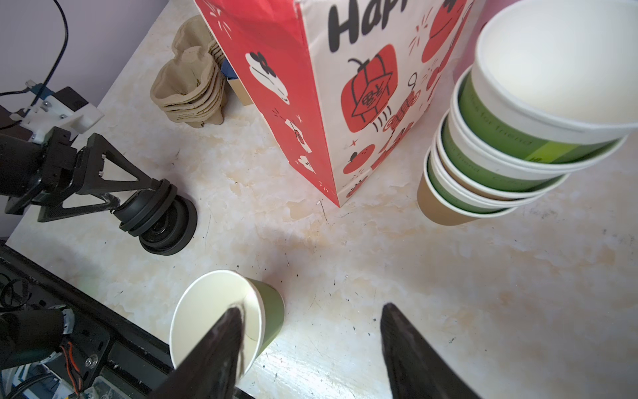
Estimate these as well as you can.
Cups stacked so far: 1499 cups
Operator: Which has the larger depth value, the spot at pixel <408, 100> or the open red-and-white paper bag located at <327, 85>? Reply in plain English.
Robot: The spot at pixel <408, 100> is deeper.
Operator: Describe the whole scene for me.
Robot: A pale tabletop holds a tall red-and-white printed package, with stacked white and green paper cups to its right and brown stacked carriers to its left. One more paper cup lies at the lower left, between the dark, blurry gripper fingers and a black robot arm. The camera looks down on it all from above.
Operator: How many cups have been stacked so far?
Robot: So far, 1499 cups have been stacked.
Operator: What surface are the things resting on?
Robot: A pale, marble-patterned tabletop.
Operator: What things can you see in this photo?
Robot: I can see a red-and-white printed bag or box, a stack of paper cups, a single paper cup, some stacked brown carriers, and black robot parts.
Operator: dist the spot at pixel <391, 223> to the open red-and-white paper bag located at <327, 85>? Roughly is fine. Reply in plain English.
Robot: roughly 23cm
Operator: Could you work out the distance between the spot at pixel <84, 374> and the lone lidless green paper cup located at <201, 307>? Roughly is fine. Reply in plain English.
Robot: Straight line: 25cm.
